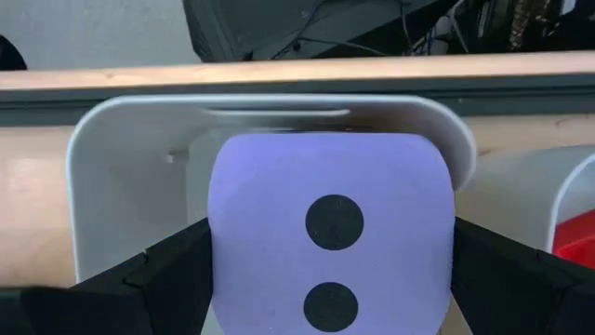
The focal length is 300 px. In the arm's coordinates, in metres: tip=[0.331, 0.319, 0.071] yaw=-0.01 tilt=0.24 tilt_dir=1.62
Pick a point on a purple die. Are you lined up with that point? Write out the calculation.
Purple die: at (330, 234)
Going straight down, the gripper lands at: (327, 223)
Error right in the picture ≈ -0.001 m
Error up in the picture ≈ 0.003 m
Picture right, in the arm's axes = (cos(yaw), sin(yaw)) = (cos(-0.01), sin(-0.01)) = (1.000, -0.010)
Picture up, in the arm's axes = (-sin(yaw), cos(yaw)) = (0.010, 1.000)
Move = error right × picture right + error up × picture up = -0.001 × (1.000, -0.010) + 0.003 × (0.010, 1.000) = (-0.001, 0.003) m
Target = tip + move = (0.331, 0.319) + (-0.001, 0.003) = (0.330, 0.322) m
Distance to move = √((-0.001)² + 0.003²) = 0.003 m
Lined up (within 0.02 m)? 0.003 < 0.02, so yes
